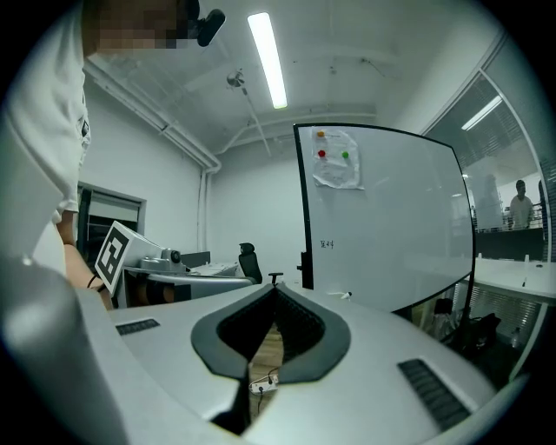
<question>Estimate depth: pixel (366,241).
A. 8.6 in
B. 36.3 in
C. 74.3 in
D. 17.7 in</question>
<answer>D</answer>
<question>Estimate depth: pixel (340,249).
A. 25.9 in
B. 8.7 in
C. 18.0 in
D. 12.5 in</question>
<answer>C</answer>
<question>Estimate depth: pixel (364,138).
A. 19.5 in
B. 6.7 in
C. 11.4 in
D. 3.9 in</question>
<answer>A</answer>
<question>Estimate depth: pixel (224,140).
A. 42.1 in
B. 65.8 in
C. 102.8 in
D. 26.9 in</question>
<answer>C</answer>
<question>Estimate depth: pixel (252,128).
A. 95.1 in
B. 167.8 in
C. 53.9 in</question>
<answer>A</answer>
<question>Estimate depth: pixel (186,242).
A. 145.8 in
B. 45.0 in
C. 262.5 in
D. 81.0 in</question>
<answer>D</answer>
